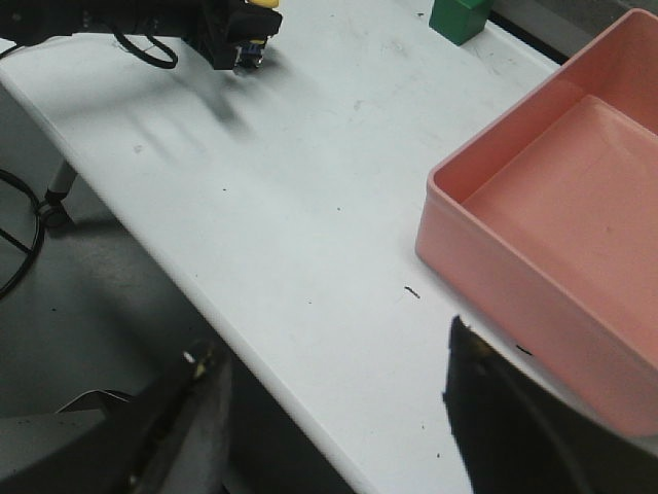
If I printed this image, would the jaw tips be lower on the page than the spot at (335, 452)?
no
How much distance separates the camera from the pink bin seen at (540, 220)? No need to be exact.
46 cm
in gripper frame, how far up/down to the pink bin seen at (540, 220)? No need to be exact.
down 8 cm
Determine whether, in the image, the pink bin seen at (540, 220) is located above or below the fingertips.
above
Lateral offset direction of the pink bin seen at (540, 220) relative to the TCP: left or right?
right
